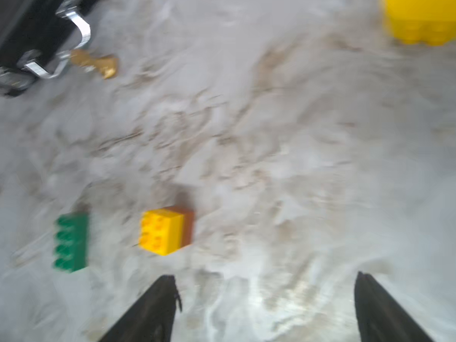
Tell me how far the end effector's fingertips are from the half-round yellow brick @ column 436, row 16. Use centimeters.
17.9
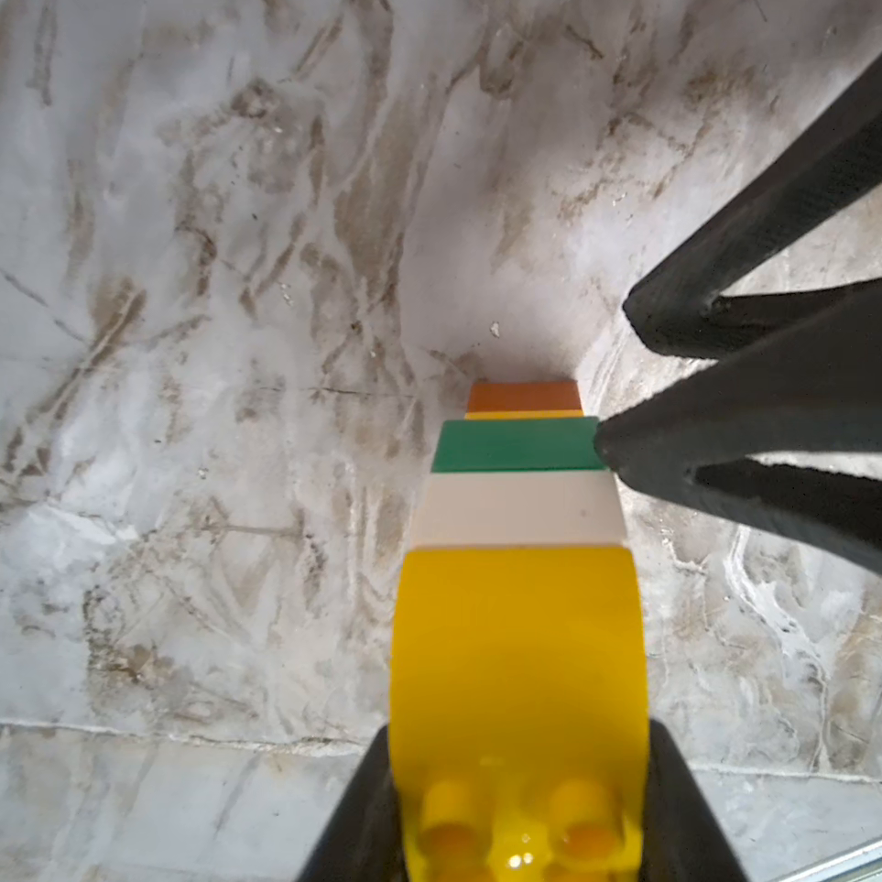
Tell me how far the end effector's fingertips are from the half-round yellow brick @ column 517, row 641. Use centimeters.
2.7
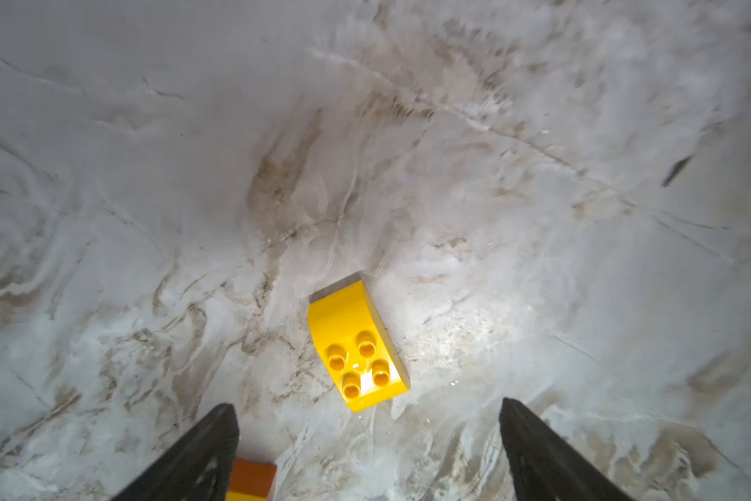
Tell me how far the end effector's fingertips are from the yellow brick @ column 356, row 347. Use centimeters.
4.8
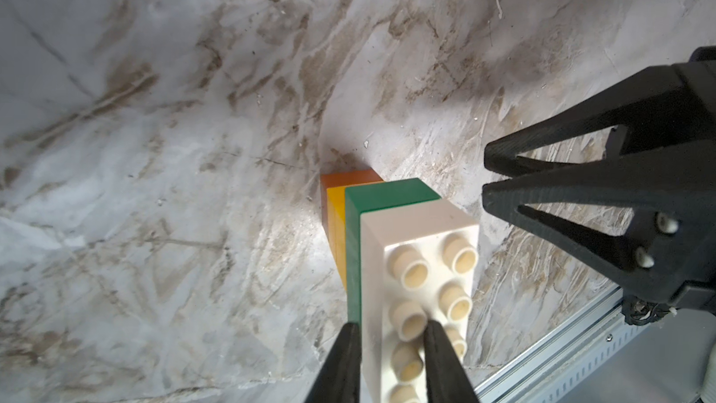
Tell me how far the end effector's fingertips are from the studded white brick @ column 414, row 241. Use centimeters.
3.3
